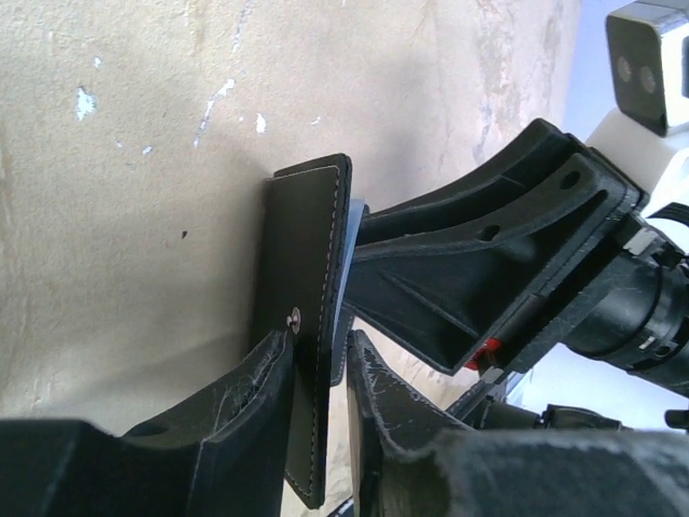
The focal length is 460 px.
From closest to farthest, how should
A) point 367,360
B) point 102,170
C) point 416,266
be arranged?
point 367,360 < point 102,170 < point 416,266

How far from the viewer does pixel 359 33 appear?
0.234 meters

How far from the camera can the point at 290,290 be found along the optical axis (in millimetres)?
165

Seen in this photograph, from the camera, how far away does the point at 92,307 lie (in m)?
0.143

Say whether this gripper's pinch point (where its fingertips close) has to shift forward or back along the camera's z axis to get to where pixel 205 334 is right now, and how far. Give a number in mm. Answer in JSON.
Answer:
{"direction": "forward", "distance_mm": 35}

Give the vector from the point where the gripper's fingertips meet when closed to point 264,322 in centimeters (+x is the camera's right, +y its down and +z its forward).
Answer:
(-2.4, -0.1, 3.6)

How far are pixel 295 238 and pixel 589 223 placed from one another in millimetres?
101

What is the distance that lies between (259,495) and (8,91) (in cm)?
11.5

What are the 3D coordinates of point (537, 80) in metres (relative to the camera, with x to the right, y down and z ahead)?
(0.220, -0.203, 0.527)

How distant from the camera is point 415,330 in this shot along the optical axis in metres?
0.198

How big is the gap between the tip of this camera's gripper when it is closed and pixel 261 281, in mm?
54

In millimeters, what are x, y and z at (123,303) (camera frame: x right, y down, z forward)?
(-73, 15, 152)

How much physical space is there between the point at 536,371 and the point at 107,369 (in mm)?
761

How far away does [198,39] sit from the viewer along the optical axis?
15.8 cm

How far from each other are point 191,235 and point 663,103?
0.564 feet

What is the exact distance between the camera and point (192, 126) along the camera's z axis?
162mm

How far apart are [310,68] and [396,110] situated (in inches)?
3.29

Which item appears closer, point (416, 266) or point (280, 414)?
point (280, 414)

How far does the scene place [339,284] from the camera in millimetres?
143

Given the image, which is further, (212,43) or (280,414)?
(212,43)

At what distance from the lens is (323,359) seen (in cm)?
13.8

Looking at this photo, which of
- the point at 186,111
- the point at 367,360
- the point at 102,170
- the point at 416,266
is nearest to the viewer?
the point at 367,360

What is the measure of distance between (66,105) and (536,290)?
0.538ft

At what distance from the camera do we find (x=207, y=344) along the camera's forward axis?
0.185 m

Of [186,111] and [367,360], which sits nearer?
[367,360]

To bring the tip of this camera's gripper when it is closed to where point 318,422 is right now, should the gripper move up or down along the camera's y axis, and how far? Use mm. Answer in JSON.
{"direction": "down", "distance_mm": 22}

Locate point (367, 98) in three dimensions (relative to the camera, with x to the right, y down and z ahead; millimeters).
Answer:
(12, -86, 250)
